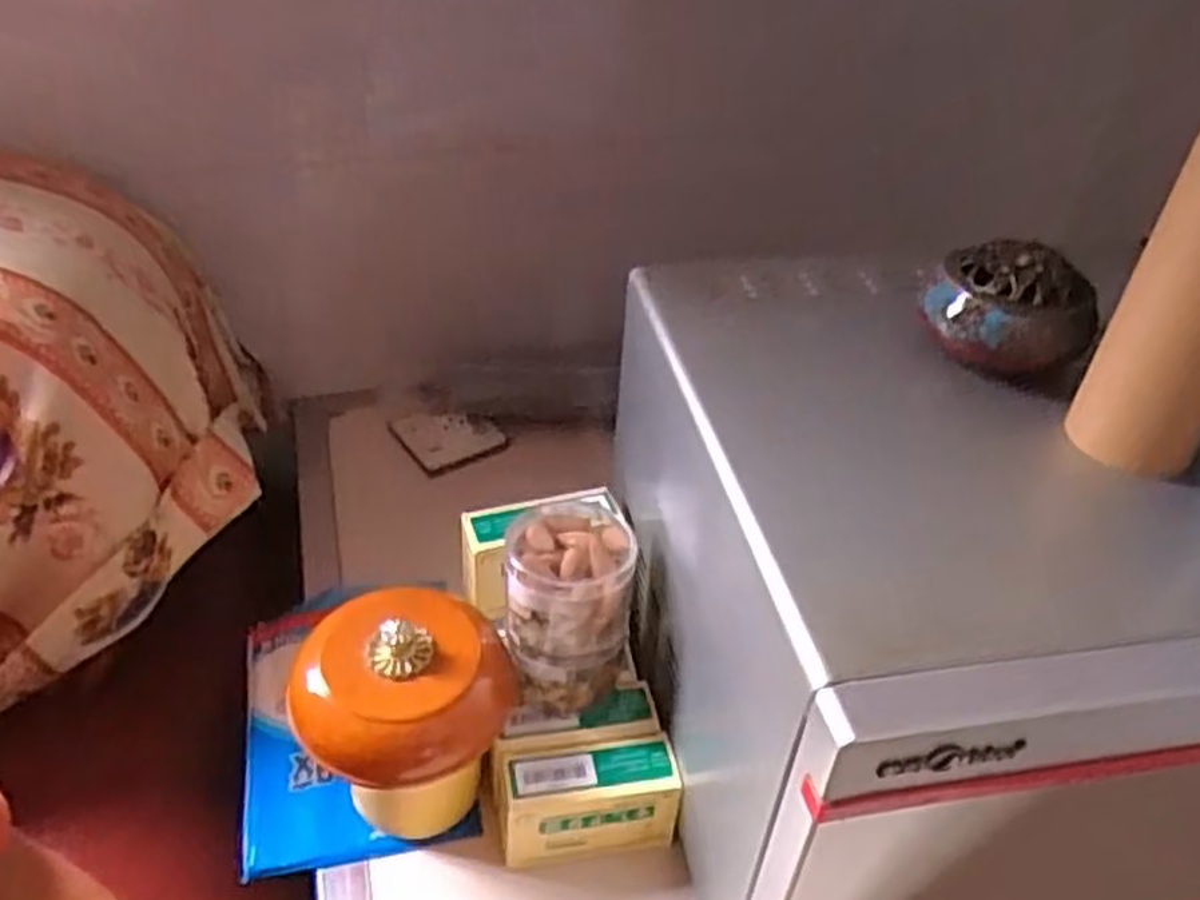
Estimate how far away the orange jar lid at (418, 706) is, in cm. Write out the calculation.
Edge pixels: (287, 686), (517, 686)
Actual size ≈ 13.2 cm
Apparent size = 517 − 287 = 230 px
Focal length ≈ 970 px
Distance = focal length × actual size / apparent size = 970 × 13.2 / 230 = 55.7 cm
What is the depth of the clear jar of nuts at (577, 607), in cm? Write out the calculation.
Edge pixels: (568, 501), (568, 715)
Actual size ≈ 13.2 cm
Apparent size = 715 − 501 = 214 px
Distance = focal length × actual size / apparent size = 970 × 13.2 / 214 = 59.8 cm
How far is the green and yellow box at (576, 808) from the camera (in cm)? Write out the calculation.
Edge pixels: (495, 812), (682, 785)
Actual size ≈ 11.6 cm
Apparent size = √((682 − 495)² + (812 − 785)²) = 189 px
Distance = focal length × actual size / apparent size = 970 × 11.6 / 189 = 59.5 cm
